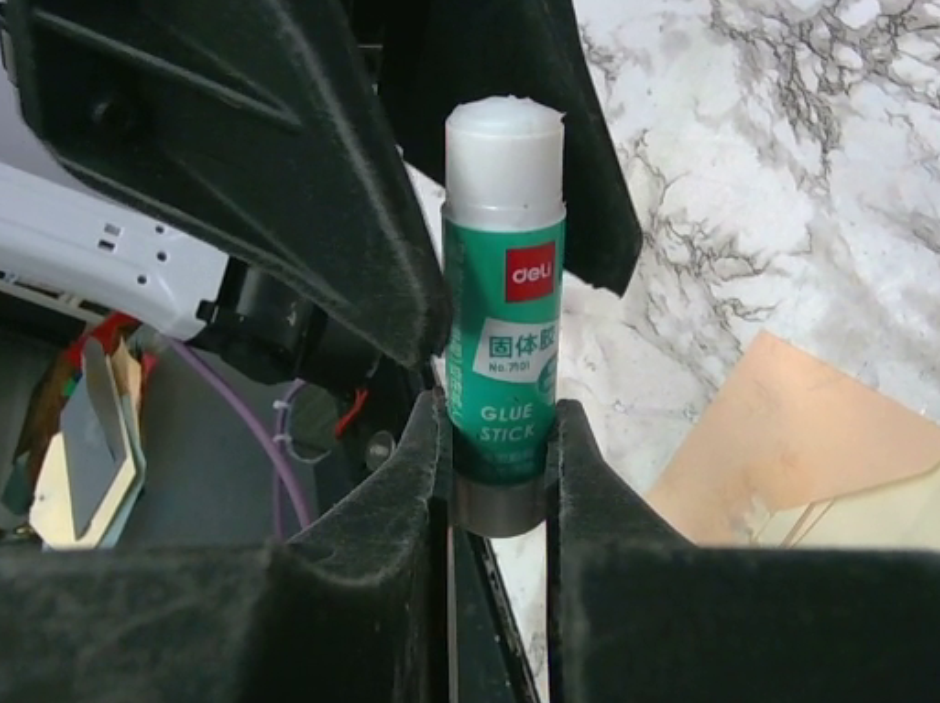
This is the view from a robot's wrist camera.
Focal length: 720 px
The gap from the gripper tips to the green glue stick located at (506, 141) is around 0.07 m.
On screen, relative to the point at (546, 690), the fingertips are higher.
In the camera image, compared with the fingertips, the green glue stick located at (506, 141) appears higher.
